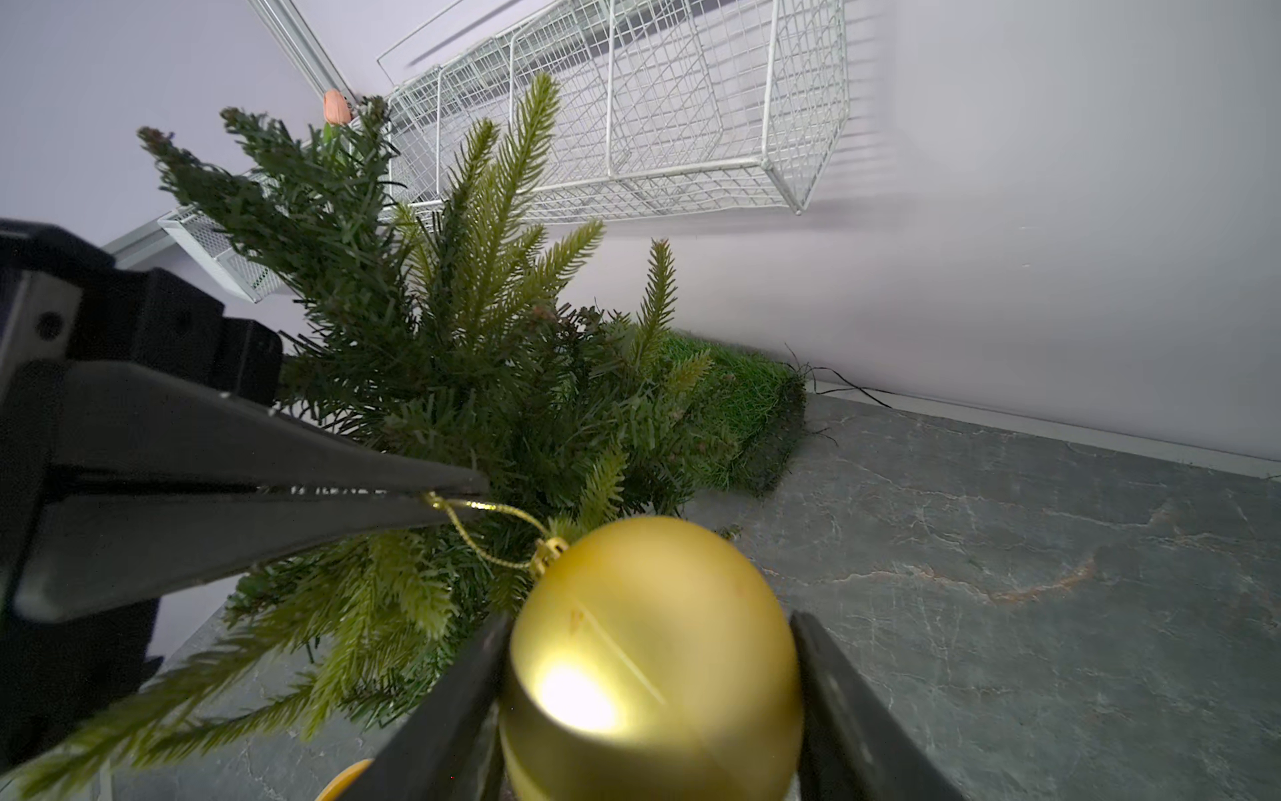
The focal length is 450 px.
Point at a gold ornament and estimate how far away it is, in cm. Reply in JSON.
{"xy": [651, 685], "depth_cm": 6.8}
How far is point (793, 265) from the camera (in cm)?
44.7
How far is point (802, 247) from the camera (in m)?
0.427
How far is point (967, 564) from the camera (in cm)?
34.6
